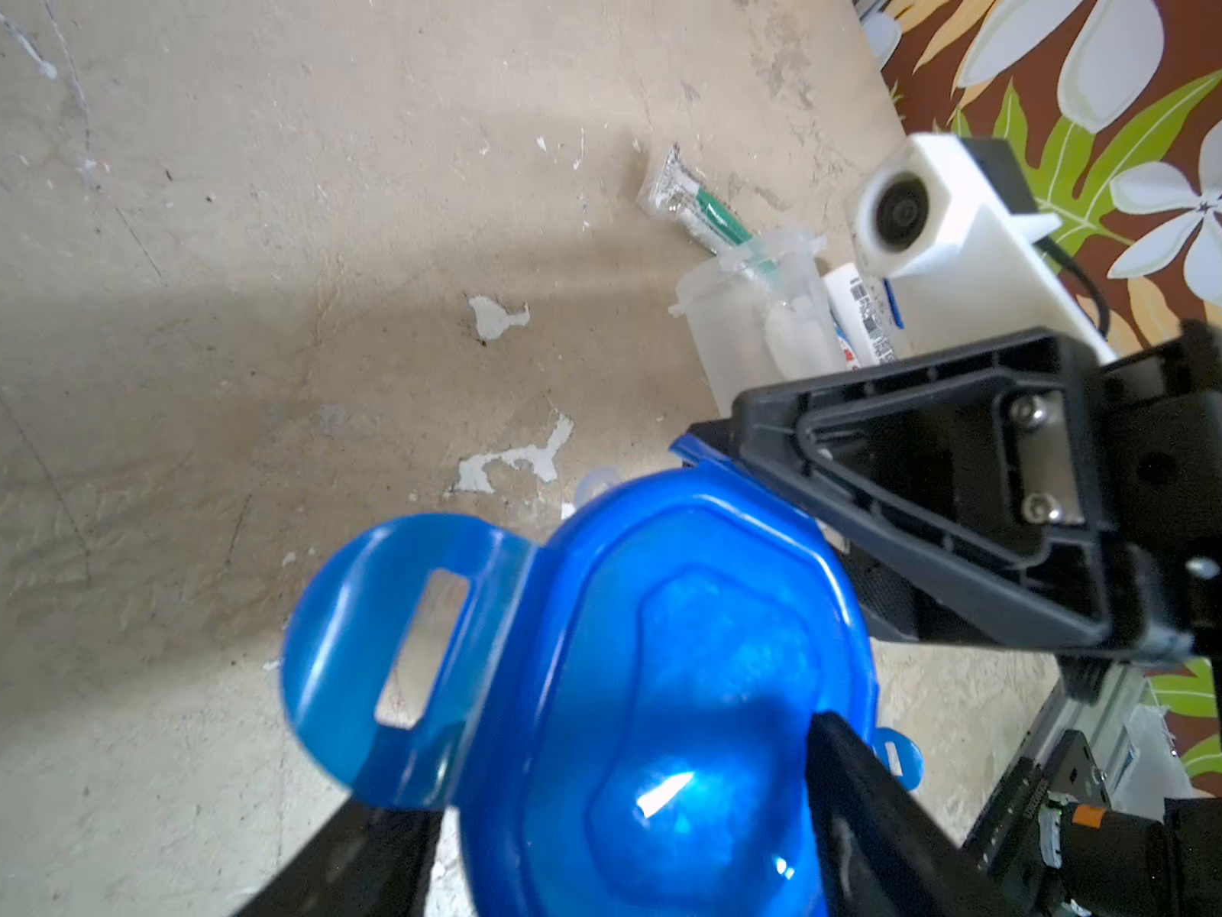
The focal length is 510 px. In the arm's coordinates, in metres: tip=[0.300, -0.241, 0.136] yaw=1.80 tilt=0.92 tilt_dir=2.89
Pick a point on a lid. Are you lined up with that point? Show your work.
Lid: pixel (666, 674)
Going straight down, the gripper lands at: (634, 744)
Gap right in the picture ~ -0.003 m
Gap up in the picture ~ 0.013 m
Picture right, in the arm's axes = (cos(yaw), sin(yaw)) = (cos(1.80), sin(1.80)) = (-0.227, 0.974)
Picture up, in the arm's axes = (-sin(yaw), cos(yaw)) = (-0.974, -0.227)
Move = gap right * picture right + gap up * picture up = -0.003 * (-0.227, 0.974) + 0.013 * (-0.974, -0.227) = (-0.012, -0.006) m
New position = tip + move = (0.300, -0.241) + (-0.012, -0.006) = (0.288, -0.247) m
Distance to move = sqrt((-0.012)**2 + (-0.006)**2) = 0.013 m
Lined up (within 0.02 m)? 0.013 < 0.02, so yes
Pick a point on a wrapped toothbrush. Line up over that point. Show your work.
Wrapped toothbrush: pixel (696, 204)
Going straight down, the gripper lands at: (634, 744)
Gap right in the picture ~ 0.109 m
Gap up in the picture ~ 0.249 m
Picture right, in the arm's axes = (cos(yaw), sin(yaw)) = (cos(1.80), sin(1.80)) = (-0.227, 0.974)
Picture up, in the arm's axes = (-sin(yaw), cos(yaw)) = (-0.974, -0.227)
Move = gap right * picture right + gap up * picture up = 0.109 * (-0.227, 0.974) + 0.249 * (-0.974, -0.227) = (-0.267, 0.050) m
New position = tip + move = (0.300, -0.241) + (-0.267, 0.050) = (0.033, -0.191) m
Distance to move = sqrt((-0.267)**2 + 0.050**2) = 0.272 m
Lined up to begin with (within 0.02 m)? 0.272 >= 0.02, so no
